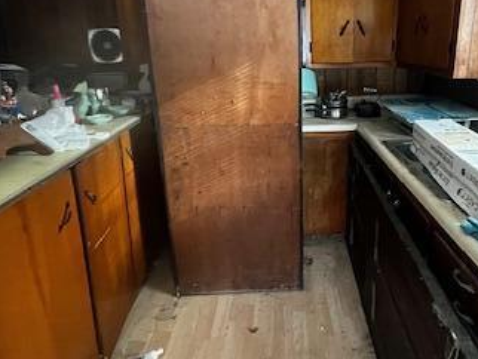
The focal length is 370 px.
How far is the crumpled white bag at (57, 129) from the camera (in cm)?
153.9
